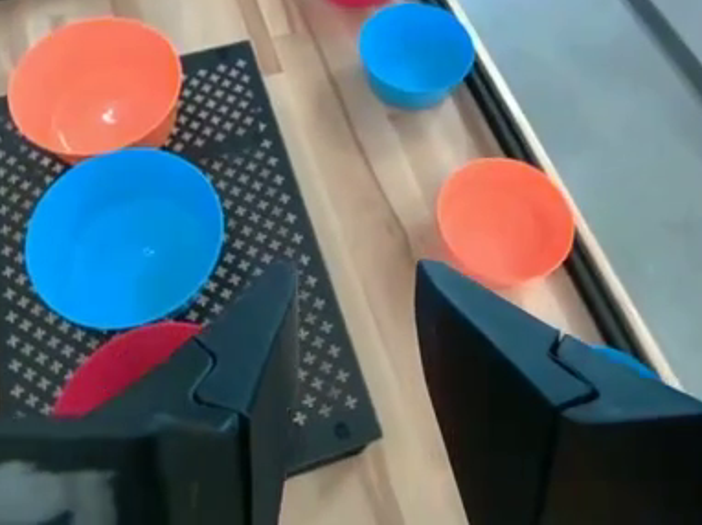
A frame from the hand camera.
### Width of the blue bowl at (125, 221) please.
Best guess: 11.9 centimeters.

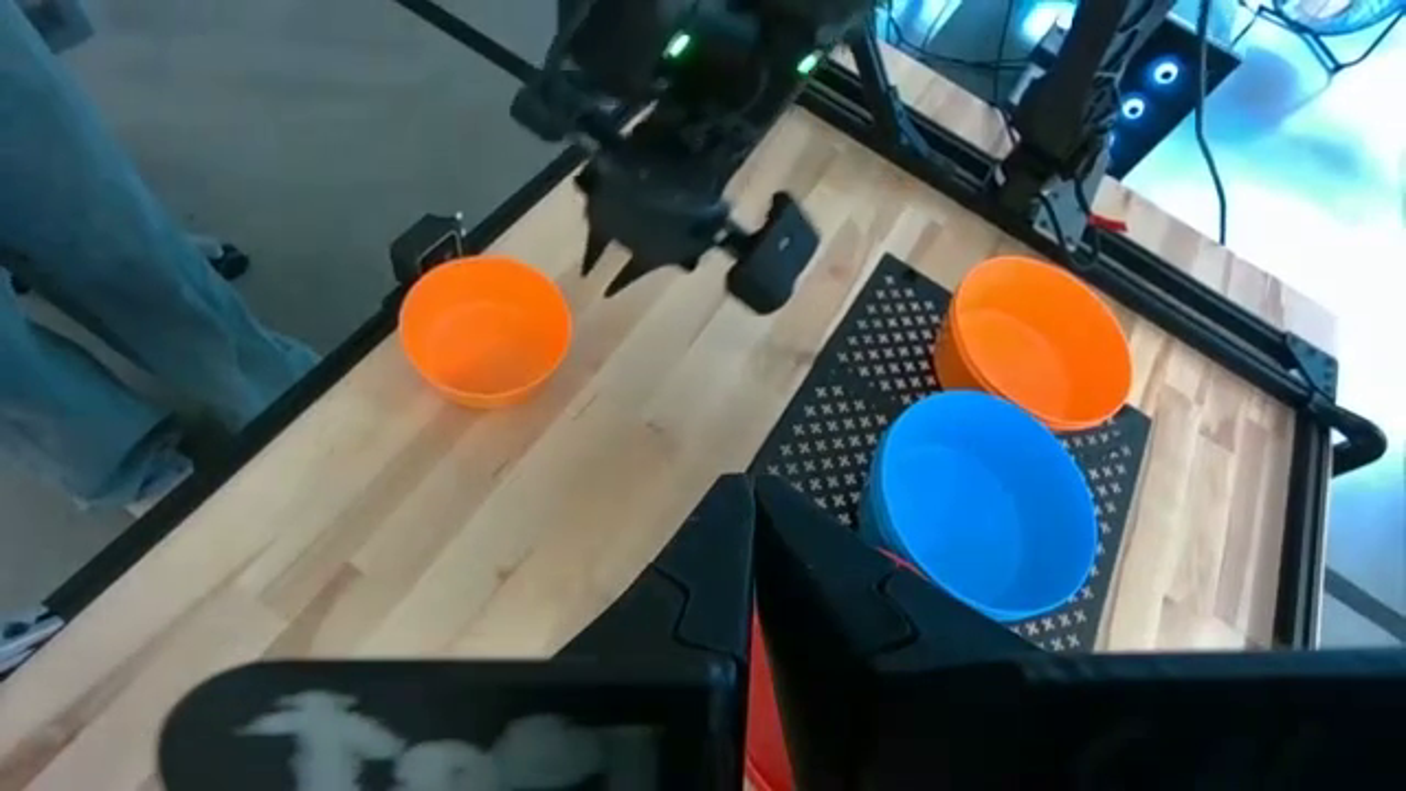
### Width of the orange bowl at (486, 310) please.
Best guess: 11.3 centimeters.

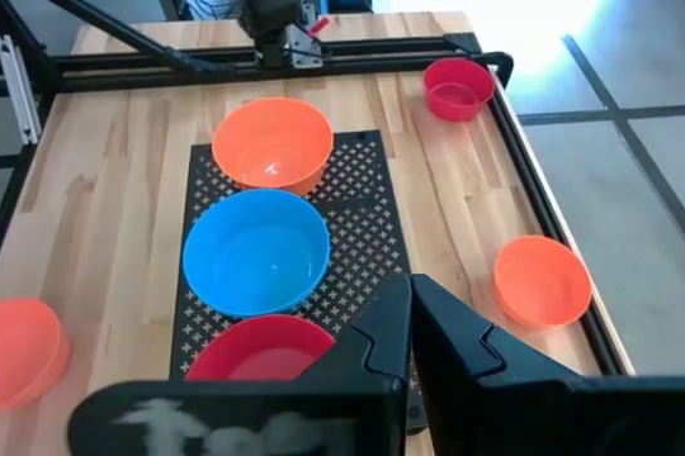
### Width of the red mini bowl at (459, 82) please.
Best guess: 11.7 centimeters.

